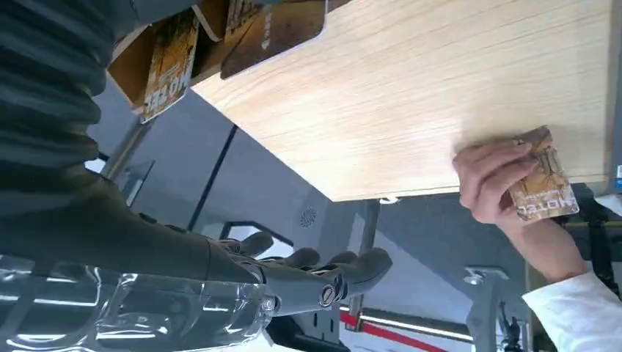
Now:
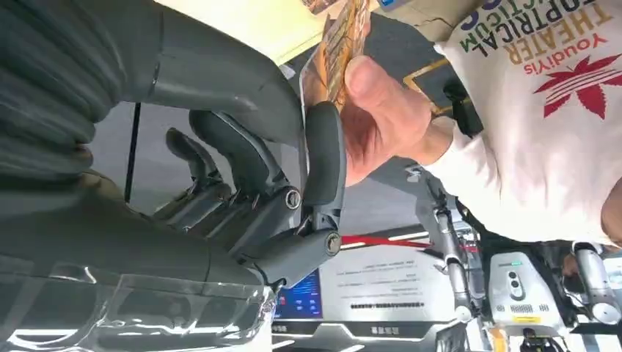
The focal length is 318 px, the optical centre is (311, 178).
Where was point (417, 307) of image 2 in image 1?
out of view
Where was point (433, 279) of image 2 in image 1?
out of view
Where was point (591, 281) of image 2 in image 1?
out of view
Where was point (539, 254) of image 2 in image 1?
out of view
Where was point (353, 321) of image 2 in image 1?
out of view
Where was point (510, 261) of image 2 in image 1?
out of view
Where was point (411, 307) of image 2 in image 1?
out of view
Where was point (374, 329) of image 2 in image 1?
out of view
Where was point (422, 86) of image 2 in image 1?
hidden
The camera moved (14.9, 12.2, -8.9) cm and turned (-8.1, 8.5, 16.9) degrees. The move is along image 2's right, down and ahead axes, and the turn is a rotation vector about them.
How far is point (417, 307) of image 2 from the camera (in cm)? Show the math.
Match in image 1: out of view, so can't triangulate
Depth ≈ 662.2 cm
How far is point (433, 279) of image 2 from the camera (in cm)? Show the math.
Match in image 1: out of view, so can't triangulate
Depth ≈ 652.6 cm
